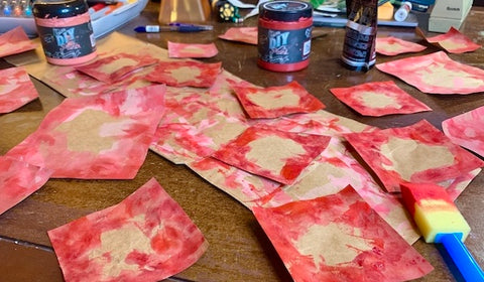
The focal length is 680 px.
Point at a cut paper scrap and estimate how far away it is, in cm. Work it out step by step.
Location: (97, 135)
Edges: (8, 155), (163, 109)
Span in the image = √((163 - 8)² + (155 - 109)²) = 162 px
Actual span ≈ 13.5 cm
Depth = focal length · actual span / span in the image = 680 · 13.5 / 162 = 56.7 cm
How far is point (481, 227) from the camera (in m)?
0.46
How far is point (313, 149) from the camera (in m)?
0.54
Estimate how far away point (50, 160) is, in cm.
53.7
